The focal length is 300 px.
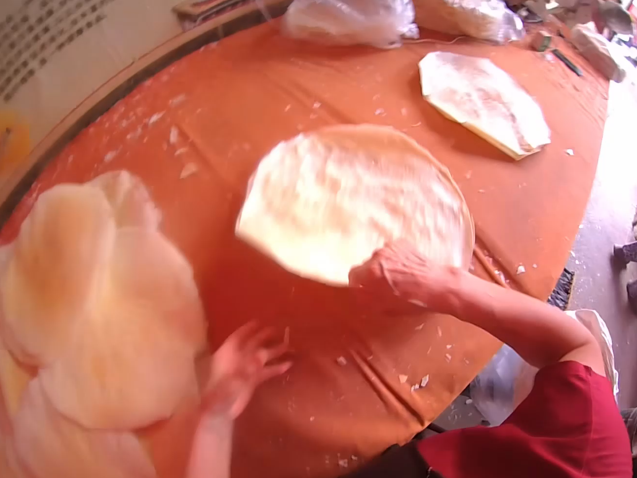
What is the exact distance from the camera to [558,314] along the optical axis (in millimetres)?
235

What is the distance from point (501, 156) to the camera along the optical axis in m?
0.532

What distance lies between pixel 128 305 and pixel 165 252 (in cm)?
10.9

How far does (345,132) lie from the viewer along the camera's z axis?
1.701 ft

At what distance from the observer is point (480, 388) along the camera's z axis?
0.804 metres

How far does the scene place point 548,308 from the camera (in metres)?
0.243

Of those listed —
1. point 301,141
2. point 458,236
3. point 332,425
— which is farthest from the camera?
point 301,141

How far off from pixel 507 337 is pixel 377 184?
0.324 metres

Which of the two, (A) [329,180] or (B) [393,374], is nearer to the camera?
(B) [393,374]

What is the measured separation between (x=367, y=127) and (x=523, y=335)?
0.426 m

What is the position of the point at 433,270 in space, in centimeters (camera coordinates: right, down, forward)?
(11.4, 3.0, 28.1)

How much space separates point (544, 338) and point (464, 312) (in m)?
0.101

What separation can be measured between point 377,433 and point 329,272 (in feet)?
0.809

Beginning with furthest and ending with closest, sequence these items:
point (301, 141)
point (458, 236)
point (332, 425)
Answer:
point (301, 141) > point (458, 236) > point (332, 425)

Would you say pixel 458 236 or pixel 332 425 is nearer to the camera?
pixel 332 425

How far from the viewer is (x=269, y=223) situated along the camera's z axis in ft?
1.392

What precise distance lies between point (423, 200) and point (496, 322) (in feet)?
0.899

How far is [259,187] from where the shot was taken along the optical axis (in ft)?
1.497

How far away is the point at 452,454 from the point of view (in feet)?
0.726

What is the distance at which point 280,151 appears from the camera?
0.499m

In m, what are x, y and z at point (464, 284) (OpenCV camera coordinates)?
(0.144, 0.042, 0.268)

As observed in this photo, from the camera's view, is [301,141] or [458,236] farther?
[301,141]

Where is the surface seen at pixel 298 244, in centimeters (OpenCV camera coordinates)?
(-2.8, 0.8, 41.1)
